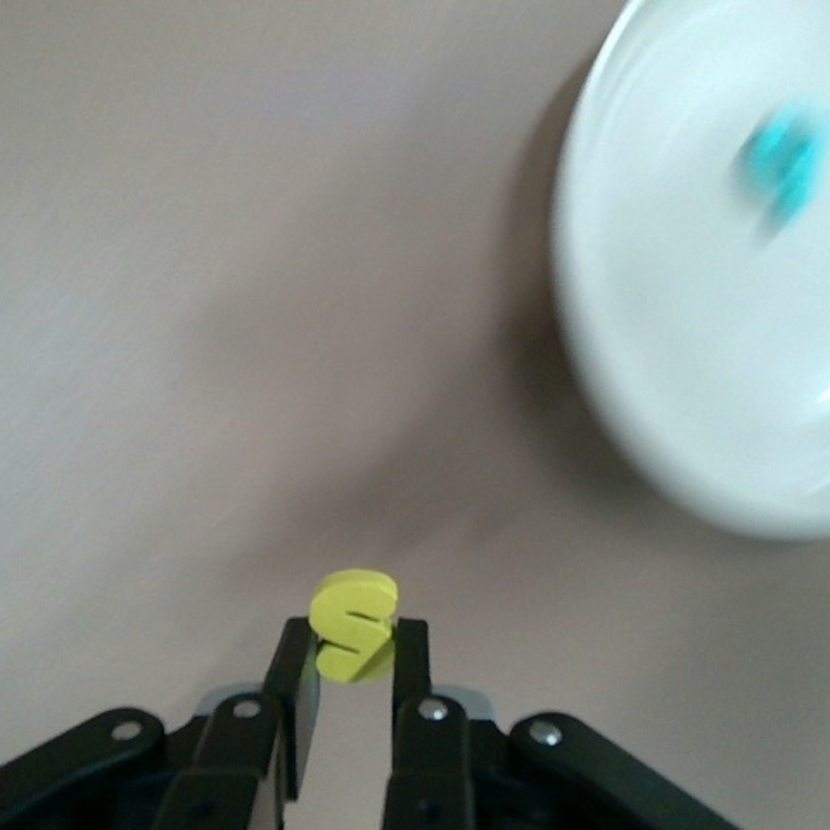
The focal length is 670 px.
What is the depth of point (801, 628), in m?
0.26
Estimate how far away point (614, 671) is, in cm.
25.0
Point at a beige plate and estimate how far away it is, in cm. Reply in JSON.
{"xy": [675, 415], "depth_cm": 23.0}
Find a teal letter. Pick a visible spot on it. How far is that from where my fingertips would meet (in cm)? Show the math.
Where the fingertips would meet: at (359, 661), depth ≈ 16.4 cm
Teal letter: at (787, 158), depth ≈ 22.3 cm
Forward = object depth − fingertip depth = 22.3 − 16.4 = 5.9 cm
Right of the fingertips ≈ 14.0 cm
Down from the fingertips ≈ -14.7 cm
Distance = √(forward² + right² + down²) = √(5.9² + 14.0² + (-14.7)²) = 21.1 cm
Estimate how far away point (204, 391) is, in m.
0.21
